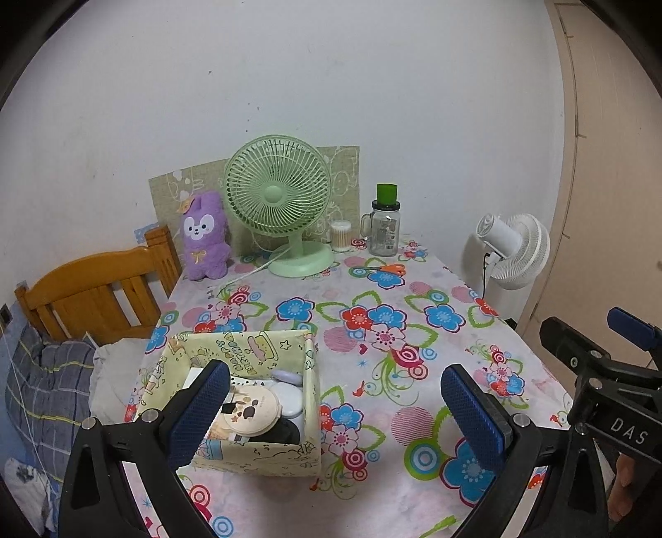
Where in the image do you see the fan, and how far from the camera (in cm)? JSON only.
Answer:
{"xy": [278, 198], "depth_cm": 44.5}

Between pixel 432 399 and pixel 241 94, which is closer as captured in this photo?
pixel 432 399

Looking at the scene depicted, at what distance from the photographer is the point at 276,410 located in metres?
0.269

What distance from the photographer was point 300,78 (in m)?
0.479

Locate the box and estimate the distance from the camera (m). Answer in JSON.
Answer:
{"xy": [232, 453], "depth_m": 0.175}

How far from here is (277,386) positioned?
0.313 metres

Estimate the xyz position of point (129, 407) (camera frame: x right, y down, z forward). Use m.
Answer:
(-0.334, 0.193, 0.282)

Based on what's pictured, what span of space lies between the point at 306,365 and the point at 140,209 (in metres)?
0.672

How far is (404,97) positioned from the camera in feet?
1.813

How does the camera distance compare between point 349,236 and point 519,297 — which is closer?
point 349,236

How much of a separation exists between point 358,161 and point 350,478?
2.322 feet

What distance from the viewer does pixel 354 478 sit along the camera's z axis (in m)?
0.229

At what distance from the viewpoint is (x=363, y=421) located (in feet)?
0.963

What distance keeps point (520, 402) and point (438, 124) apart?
0.758m

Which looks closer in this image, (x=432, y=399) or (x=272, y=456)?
(x=272, y=456)

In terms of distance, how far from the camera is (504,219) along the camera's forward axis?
864 millimetres

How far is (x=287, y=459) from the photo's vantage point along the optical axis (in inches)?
7.29

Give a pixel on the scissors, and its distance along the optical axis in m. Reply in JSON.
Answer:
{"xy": [387, 269], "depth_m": 0.605}

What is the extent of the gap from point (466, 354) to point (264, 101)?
0.715 meters

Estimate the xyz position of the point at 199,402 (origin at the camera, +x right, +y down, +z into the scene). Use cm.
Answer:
(-5.1, 4.3, 8.1)
